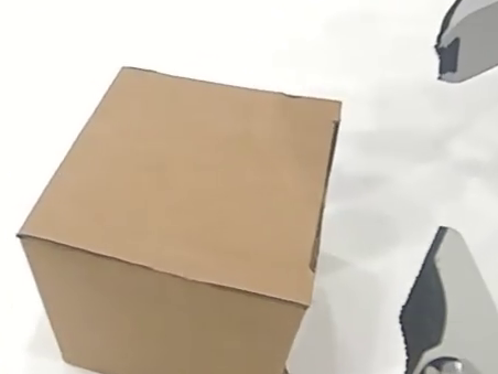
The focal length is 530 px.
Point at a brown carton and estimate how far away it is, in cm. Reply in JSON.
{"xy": [172, 234], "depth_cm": 14.3}
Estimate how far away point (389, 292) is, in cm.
22.5
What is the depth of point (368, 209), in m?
0.256
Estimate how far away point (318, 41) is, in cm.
34.7
